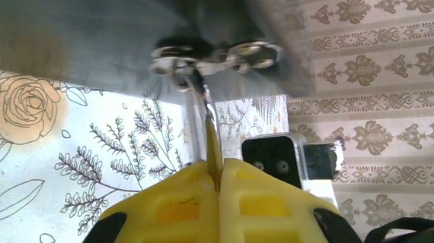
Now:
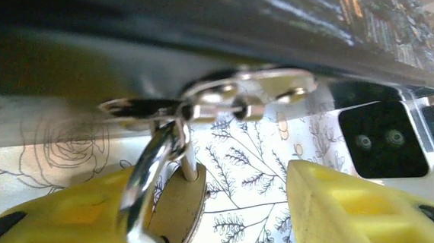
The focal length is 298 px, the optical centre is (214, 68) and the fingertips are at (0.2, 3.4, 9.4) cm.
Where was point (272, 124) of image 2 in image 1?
[180, 127]
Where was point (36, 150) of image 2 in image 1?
out of view
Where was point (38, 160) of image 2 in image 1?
out of view
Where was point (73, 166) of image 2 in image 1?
[24, 126]
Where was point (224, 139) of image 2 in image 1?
[144, 131]
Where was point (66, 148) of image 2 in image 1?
[21, 108]
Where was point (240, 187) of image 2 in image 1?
[147, 174]
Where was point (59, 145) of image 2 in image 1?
[16, 104]
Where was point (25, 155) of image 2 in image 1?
out of view
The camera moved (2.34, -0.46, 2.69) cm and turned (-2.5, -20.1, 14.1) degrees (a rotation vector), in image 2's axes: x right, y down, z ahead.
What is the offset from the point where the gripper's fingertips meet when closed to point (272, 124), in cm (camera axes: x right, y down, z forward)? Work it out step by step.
In image 1: (180, 127)
Lens distortion: small
Without the rotation = (180, 127) rotated by (2.5, 20.1, -14.1) degrees = (299, 109)
Shift in x = 299 - 272 = 27 px
Pixels from centre = 299 - 214 = 85 px
Depth = (focal length × move right - pixels from centre × move ahead) / shift = (298 × 2.34 - 85 × 2.69) / 27 = (697.32 - 228.65) / 27 = 468.67 / 27 = 17.4 cm
Right of the camera = (x - centre x) × depth / focal length = (272 - 214) × 17.4 / 298 = 3.4 cm
Down from the camera = (y - centre y) × depth / focal length = (124 - 68) × 17.4 / 298 = 3.3 cm
Offset = (right, down, depth) - fingertips = (3.4, 3.3, 17.4) - (0.2, 3.4, 9.4) = (3.2, -0.1, 8.0) cm
Would closing now pinch that exact spot? no
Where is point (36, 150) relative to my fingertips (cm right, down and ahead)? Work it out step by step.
In image 1: out of view, so can't triangulate
Depth ≈ 8.7 cm
Right of the camera = (x - centre x) × depth / focal length = (36 - 214) × 8.7 / 298 = -5.2 cm
Down from the camera = (y - centre y) × depth / focal length = (150 - 68) × 8.7 / 298 = 2.4 cm
Offset = (right, down, depth) - fingertips = (-5.2, 2.4, 8.7) - (0.2, 3.4, 9.4) = (-5.4, -1.0, -0.7) cm
Would closing now pinch that exact spot? no
